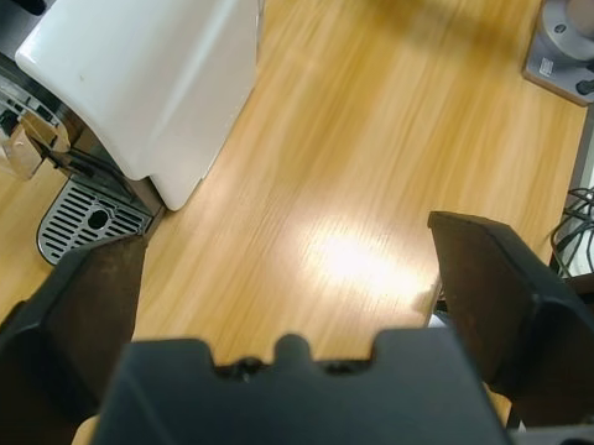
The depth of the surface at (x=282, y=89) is seventeen inches.
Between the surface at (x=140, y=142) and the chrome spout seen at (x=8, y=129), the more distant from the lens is the surface at (x=140, y=142).
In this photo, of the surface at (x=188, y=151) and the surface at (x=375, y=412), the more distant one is the surface at (x=188, y=151).
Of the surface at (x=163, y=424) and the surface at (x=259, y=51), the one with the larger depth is the surface at (x=259, y=51).
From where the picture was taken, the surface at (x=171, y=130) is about eleven inches away.
